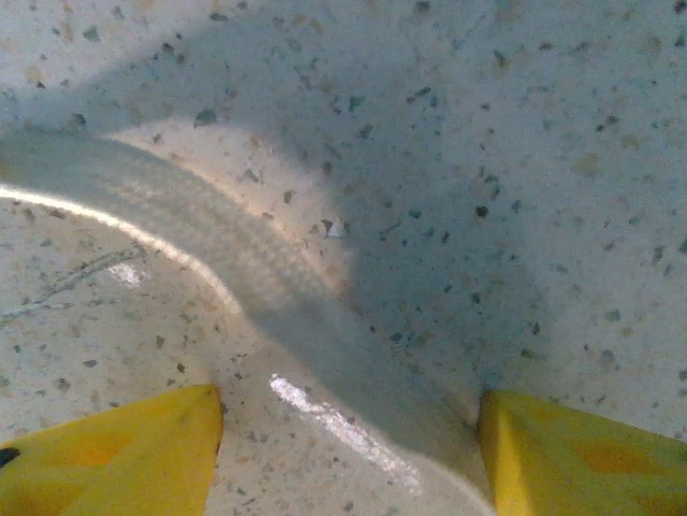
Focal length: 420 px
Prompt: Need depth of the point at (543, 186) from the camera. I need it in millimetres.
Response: 78 mm.

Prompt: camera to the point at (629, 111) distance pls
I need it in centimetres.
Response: 7.4 cm.

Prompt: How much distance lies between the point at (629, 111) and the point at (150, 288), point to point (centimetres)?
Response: 9.7 cm.

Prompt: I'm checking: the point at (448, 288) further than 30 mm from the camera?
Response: Yes.

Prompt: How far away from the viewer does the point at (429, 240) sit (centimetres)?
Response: 8.1 cm.

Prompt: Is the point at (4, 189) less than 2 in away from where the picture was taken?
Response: No.

